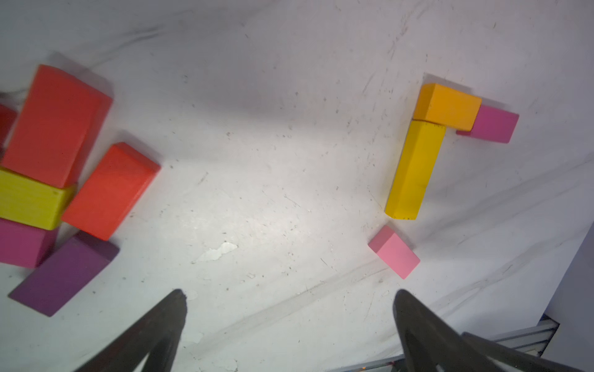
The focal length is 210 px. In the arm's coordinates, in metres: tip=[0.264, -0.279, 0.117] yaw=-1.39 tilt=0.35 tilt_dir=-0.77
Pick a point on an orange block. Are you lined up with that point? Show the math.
Orange block: at (124, 173)
Going straight down, the gripper lands at: (261, 214)
Offset right in the picture ≈ -0.090 m
Offset up in the picture ≈ 0.044 m
Picture right, in the arm's axes = (cos(yaw), sin(yaw)) = (cos(-1.39), sin(-1.39)) = (0.180, -0.984)
Picture up, in the arm's axes = (-sin(yaw), cos(yaw)) = (0.984, 0.180)
Move = offset right * picture right + offset up * picture up = -0.090 * (0.180, -0.984) + 0.044 * (0.984, 0.180) = (0.027, 0.096) m
New position = tip + move = (0.264, -0.279) + (0.027, 0.096) = (0.291, -0.183) m
Length of the move = sqrt(0.027^2 + 0.096^2) = 0.100 m
Lined up (within 0.02 m)? 0.100 >= 0.02, so no
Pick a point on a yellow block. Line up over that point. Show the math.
Yellow block: at (425, 135)
Going straight down, the gripper lands at: (261, 214)
Offset right in the picture ≈ 0.151 m
Offset up in the picture ≈ 0.063 m
Picture right, in the arm's axes = (cos(yaw), sin(yaw)) = (cos(-1.39), sin(-1.39)) = (0.180, -0.984)
Picture up, in the arm's axes = (-sin(yaw), cos(yaw)) = (0.984, 0.180)
Move = offset right * picture right + offset up * picture up = 0.151 * (0.180, -0.984) + 0.063 * (0.984, 0.180) = (0.089, -0.137) m
New position = tip + move = (0.264, -0.279) + (0.089, -0.137) = (0.353, -0.416) m
Length of the move = sqrt(0.089^2 + (-0.137)^2) = 0.163 m
Lined up already (within 0.02 m)? 0.163 >= 0.02, so no
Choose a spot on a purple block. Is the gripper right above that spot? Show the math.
Purple block: at (71, 267)
Going straight down, the gripper lands at: (261, 214)
Offset right in the picture ≈ -0.133 m
Offset up in the picture ≈ -0.016 m
Picture right, in the arm's axes = (cos(yaw), sin(yaw)) = (cos(-1.39), sin(-1.39)) = (0.180, -0.984)
Picture up, in the arm's axes = (-sin(yaw), cos(yaw)) = (0.984, 0.180)
Move = offset right * picture right + offset up * picture up = -0.133 * (0.180, -0.984) + (-0.016) * (0.984, 0.180) = (-0.040, 0.128) m
New position = tip + move = (0.264, -0.279) + (-0.040, 0.128) = (0.224, -0.151) m
Length of the move = sqrt((-0.040)^2 + 0.128^2) = 0.134 m
Lined up (within 0.02 m)? 0.134 >= 0.02, so no
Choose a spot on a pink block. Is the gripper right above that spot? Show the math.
Pink block: at (386, 244)
Going straight down, the gripper lands at: (261, 214)
Offset right in the picture ≈ 0.127 m
Offset up in the picture ≈ -0.041 m
Picture right, in the arm's axes = (cos(yaw), sin(yaw)) = (cos(-1.39), sin(-1.39)) = (0.180, -0.984)
Picture up, in the arm's axes = (-sin(yaw), cos(yaw)) = (0.984, 0.180)
Move = offset right * picture right + offset up * picture up = 0.127 * (0.180, -0.984) + (-0.041) * (0.984, 0.180) = (-0.017, -0.132) m
New position = tip + move = (0.264, -0.279) + (-0.017, -0.132) = (0.247, -0.411) m
Length of the move = sqrt((-0.017)^2 + (-0.132)^2) = 0.133 m
Lined up (within 0.02 m)? 0.133 >= 0.02, so no
